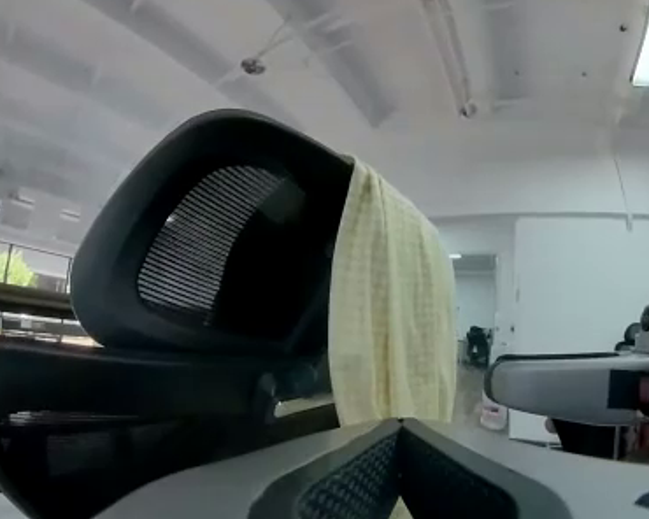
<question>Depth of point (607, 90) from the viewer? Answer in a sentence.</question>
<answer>Seen from the camera, point (607, 90) lies at a depth of 139.3 centimetres.</answer>
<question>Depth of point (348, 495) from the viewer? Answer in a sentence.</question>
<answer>Seen from the camera, point (348, 495) lies at a depth of 6.4 centimetres.</answer>
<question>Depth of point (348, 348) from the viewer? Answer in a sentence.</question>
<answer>Seen from the camera, point (348, 348) lies at a depth of 13.6 centimetres.</answer>
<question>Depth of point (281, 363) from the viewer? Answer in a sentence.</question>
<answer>Seen from the camera, point (281, 363) lies at a depth of 19.8 centimetres.</answer>
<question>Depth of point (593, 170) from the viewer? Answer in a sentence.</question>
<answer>Seen from the camera, point (593, 170) lies at a depth of 154.8 centimetres.</answer>
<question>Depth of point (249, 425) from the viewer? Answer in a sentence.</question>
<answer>Seen from the camera, point (249, 425) lies at a depth of 18.3 centimetres.</answer>
